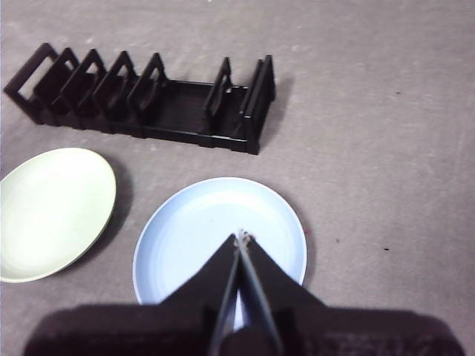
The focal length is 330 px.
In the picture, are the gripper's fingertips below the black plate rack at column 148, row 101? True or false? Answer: true
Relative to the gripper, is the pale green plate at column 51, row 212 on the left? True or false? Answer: true
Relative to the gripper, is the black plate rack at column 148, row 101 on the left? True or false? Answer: true
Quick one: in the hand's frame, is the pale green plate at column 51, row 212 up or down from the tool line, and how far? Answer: down 5.8 inches
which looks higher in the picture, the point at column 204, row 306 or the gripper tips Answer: the gripper tips
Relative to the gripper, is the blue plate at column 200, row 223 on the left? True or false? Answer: true
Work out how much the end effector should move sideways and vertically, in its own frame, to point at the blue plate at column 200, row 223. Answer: left 2.1 inches, down 5.5 inches
